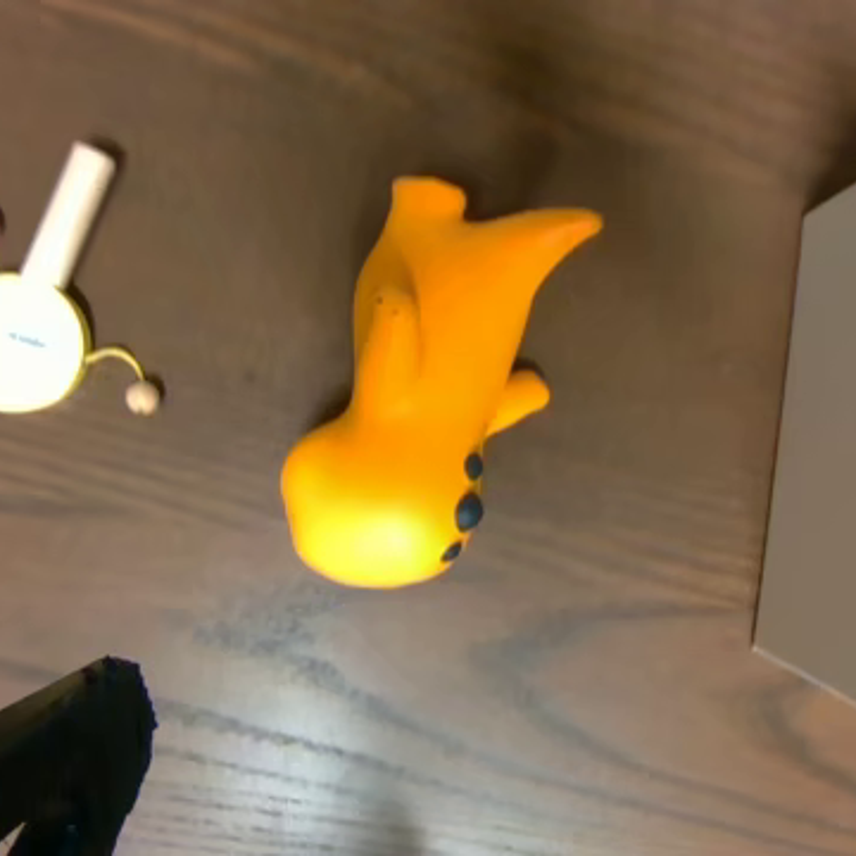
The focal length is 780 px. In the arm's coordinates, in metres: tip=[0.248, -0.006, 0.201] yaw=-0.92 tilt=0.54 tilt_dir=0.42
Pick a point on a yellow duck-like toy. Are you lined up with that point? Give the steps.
Yellow duck-like toy: at (384, 471)
Going straight down, the gripper lands at: (433, 562)
Offset right in the picture ≈ -0.016 m
Offset up in the picture ≈ 0.030 m
Picture right, in the arm's axes = (cos(yaw), sin(yaw)) = (cos(-0.92), sin(-0.92)) = (0.606, -0.796)
Picture up, in the arm's axes = (-sin(yaw), cos(yaw)) = (0.796, 0.606)
Move = offset right × picture right + offset up × picture up = -0.016 × (0.606, -0.796) + 0.030 × (0.796, 0.606) = (0.014, 0.031) m
New position = tip + move = (0.248, -0.006) + (0.014, 0.031) = (0.262, 0.025) m
Distance to move = √(0.014² + 0.031²) = 0.034 m
Lined up (within 0.02 m)? 0.034 ≥ 0.02, so no
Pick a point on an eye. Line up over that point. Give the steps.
Eye: at (467, 510)
Going straight down, the gripper lands at: (433, 562)
Offset right in the picture ≈ 0.011 m
Offset up in the picture ≈ 0.018 m
Picture right, in the arm's axes = (cos(yaw), sin(yaw)) = (cos(-0.92), sin(-0.92)) = (0.606, -0.796)
Picture up, in the arm's axes = (-sin(yaw), cos(yaw)) = (0.796, 0.606)
Move = offset right × picture right + offset up × picture up = 0.011 × (0.606, -0.796) + 0.018 × (0.796, 0.606) = (0.021, 0.002) m
New position = tip + move = (0.248, -0.006) + (0.021, 0.002) = (0.269, -0.004) m
Distance to move = √(0.021² + 0.002²) = 0.021 m
Lined up before the move (within 0.02 m)? 0.021 ≥ 0.02, so no
